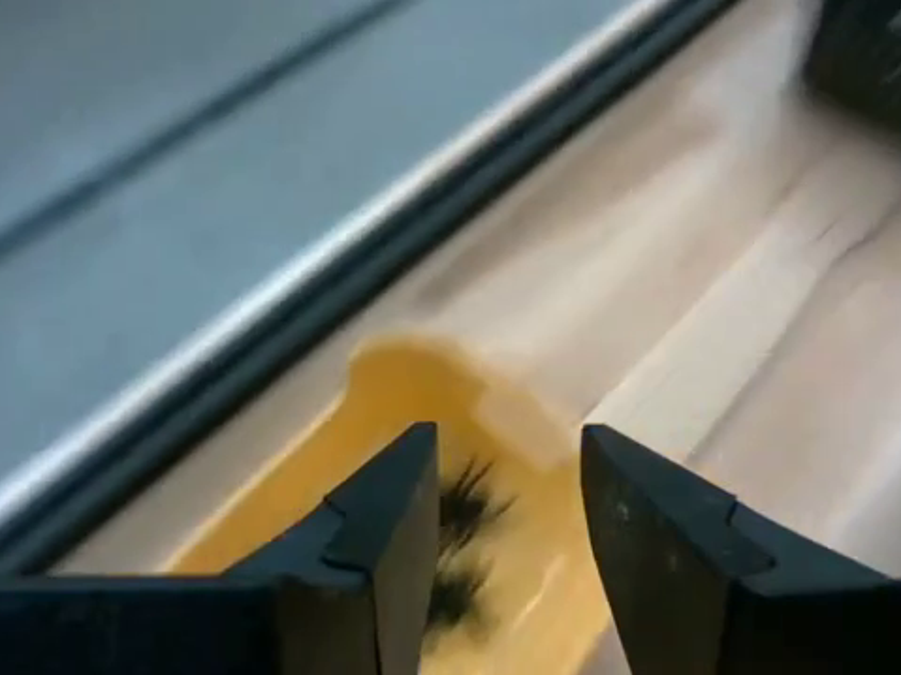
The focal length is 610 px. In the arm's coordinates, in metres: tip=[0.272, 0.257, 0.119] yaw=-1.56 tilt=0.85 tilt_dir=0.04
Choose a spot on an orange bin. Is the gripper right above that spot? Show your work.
Orange bin: at (395, 403)
Going straight down, the gripper lands at: (500, 560)
Offset right in the picture: about -0.035 m
Offset up in the picture: about 0.046 m
Picture right, in the arm's axes = (cos(yaw), sin(yaw)) = (cos(-1.56), sin(-1.56)) = (0.011, -1.000)
Picture up, in the arm's axes = (-sin(yaw), cos(yaw)) = (1.000, 0.011)
Move = offset right * picture right + offset up * picture up = -0.035 * (0.011, -1.000) + 0.046 * (1.000, 0.011) = (0.046, 0.036) m
New position = tip + move = (0.272, 0.257) + (0.046, 0.036) = (0.318, 0.293) m
Distance to move = sqrt(0.046^2 + 0.036^2) = 0.058 m
Lined up (within 0.02 m)? 0.058 >= 0.02, so no
